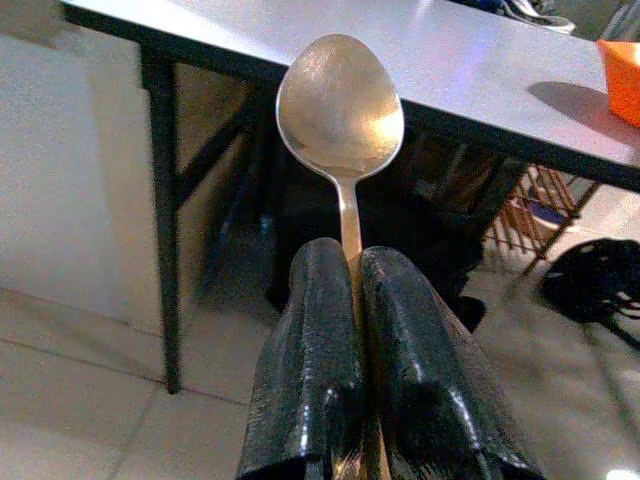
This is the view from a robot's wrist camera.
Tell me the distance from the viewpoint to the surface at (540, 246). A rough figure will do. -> Its depth is about 53 in.
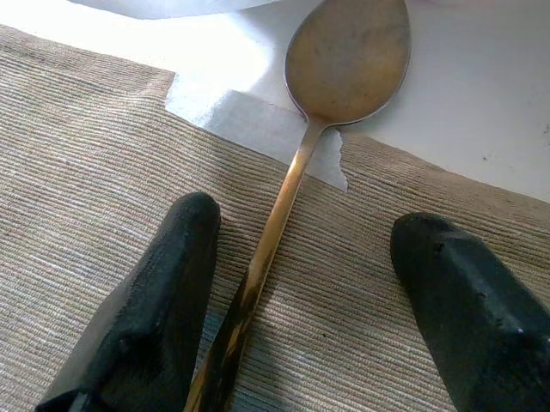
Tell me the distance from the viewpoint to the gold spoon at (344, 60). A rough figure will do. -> Its depth is about 5 in.
